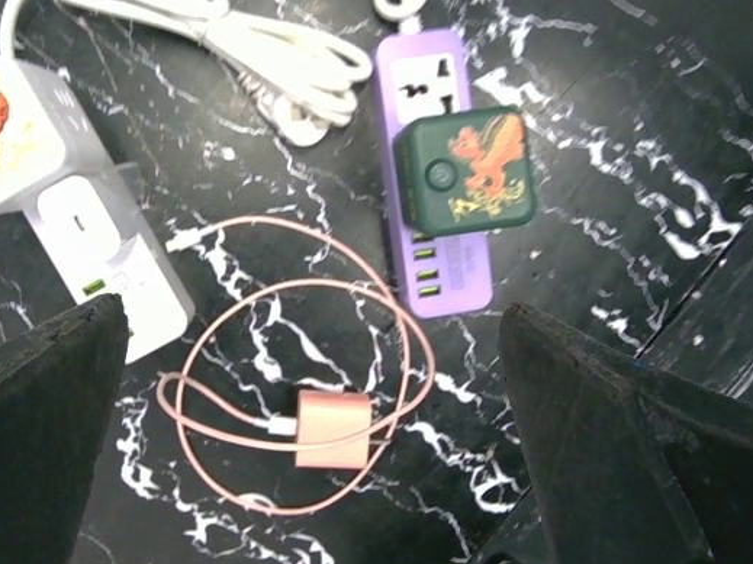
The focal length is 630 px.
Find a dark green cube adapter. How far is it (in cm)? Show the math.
Location: (462, 151)
Opposite edges: (456, 114), (472, 230)
Apparent size = √((472 − 456)² + (230 − 114)²) = 117 px
Real size ≈ 5.4 cm
Depth = focal length × real size / apparent size = 630 × 5.4 / 117 = 29.1 cm
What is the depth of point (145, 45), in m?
0.360
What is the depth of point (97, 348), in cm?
13.1
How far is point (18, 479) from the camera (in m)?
0.097
